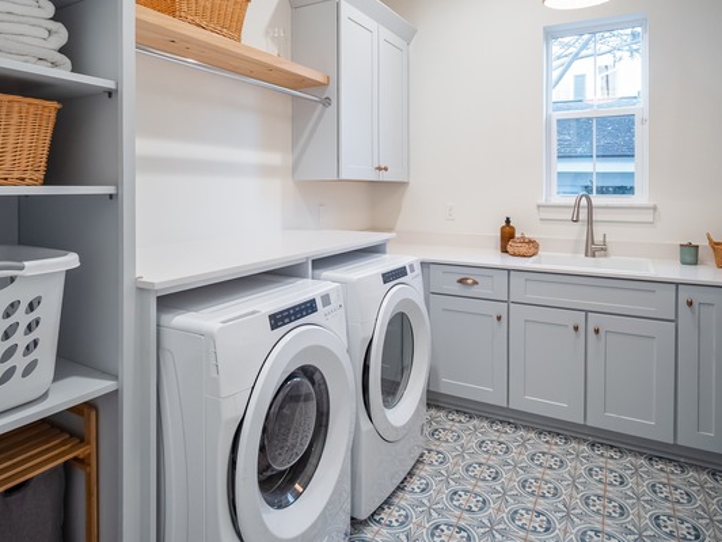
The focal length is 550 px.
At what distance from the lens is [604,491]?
7.78ft

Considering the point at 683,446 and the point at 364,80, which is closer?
the point at 683,446

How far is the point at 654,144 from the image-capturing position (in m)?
3.13

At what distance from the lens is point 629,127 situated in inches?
128

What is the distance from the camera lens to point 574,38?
3365 millimetres

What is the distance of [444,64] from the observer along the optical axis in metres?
3.61

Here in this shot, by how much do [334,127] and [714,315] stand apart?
1937 millimetres

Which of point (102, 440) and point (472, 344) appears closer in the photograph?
point (102, 440)

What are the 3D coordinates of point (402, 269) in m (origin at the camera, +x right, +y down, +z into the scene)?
(0.17, -0.01, 2.31)

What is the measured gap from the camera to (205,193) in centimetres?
245

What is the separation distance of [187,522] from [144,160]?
4.47 ft

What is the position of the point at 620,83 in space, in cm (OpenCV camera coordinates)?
(148, -107, 327)

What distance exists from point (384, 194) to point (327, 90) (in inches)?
45.6

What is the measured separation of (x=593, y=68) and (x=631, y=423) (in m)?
2.00

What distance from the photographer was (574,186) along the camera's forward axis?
3.41 meters

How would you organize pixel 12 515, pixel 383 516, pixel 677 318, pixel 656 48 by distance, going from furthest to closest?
pixel 656 48 → pixel 677 318 → pixel 383 516 → pixel 12 515

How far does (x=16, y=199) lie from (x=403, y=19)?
267 centimetres

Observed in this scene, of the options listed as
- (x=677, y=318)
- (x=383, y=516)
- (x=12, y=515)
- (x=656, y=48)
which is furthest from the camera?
(x=656, y=48)

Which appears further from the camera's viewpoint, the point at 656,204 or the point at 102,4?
the point at 656,204

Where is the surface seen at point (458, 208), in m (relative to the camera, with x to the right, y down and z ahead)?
(0.62, -0.41, 3.64)

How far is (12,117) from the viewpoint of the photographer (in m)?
1.13

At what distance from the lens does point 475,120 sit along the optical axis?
355 cm

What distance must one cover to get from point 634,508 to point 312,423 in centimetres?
138
